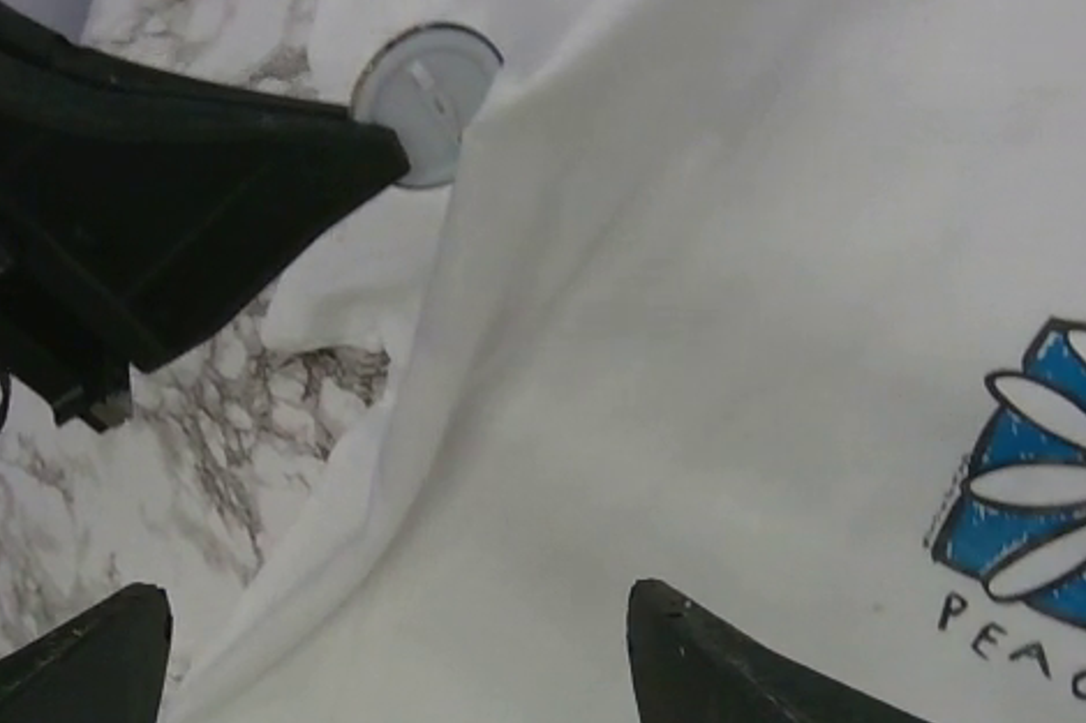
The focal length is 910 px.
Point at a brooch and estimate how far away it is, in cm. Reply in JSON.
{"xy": [426, 82], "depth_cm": 22.0}
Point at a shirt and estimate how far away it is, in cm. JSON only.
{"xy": [680, 386], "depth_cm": 29.0}
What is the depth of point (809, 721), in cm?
8.6
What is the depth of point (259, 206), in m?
0.222
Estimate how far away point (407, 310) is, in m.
0.375
